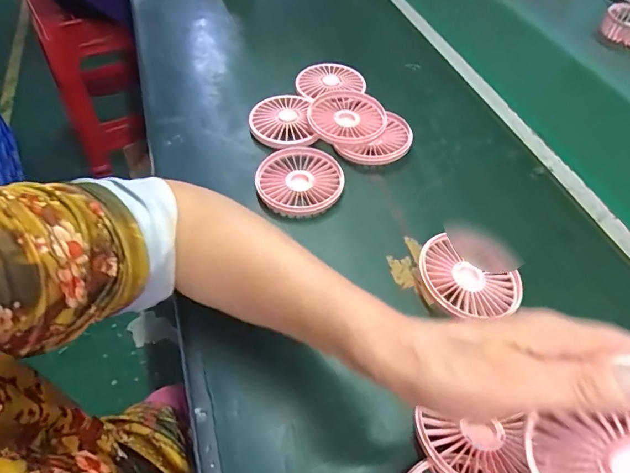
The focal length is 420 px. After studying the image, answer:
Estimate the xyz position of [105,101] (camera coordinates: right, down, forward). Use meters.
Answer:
(-0.650, -0.419, 1.295)

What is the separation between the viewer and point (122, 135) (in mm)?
1307

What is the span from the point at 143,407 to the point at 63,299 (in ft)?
0.99

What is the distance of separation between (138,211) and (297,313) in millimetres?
116

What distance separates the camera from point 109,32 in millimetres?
964

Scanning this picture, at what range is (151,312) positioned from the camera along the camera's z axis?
3.524ft

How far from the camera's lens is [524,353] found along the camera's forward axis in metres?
0.18

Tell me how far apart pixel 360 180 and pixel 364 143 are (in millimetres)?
49

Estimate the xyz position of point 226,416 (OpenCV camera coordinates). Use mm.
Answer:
(-65, 132, 306)

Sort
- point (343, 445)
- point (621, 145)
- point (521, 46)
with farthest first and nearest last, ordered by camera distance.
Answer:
point (521, 46) > point (621, 145) > point (343, 445)

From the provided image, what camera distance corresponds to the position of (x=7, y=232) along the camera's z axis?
19.1 cm

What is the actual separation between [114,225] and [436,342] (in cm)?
18.9

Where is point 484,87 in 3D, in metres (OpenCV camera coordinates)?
(0.228, -0.201, 0.562)

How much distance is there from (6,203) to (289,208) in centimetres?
23.8

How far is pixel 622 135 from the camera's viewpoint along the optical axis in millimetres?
708

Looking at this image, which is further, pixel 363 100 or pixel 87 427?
pixel 363 100

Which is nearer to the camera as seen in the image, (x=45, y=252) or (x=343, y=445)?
(x=45, y=252)

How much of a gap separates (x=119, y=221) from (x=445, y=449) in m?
0.25

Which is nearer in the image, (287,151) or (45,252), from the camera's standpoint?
(45,252)

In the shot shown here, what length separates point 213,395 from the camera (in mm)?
313

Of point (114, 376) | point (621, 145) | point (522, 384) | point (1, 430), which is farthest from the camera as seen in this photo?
point (114, 376)

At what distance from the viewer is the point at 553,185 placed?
447 mm

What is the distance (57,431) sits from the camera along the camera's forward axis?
0.24 meters
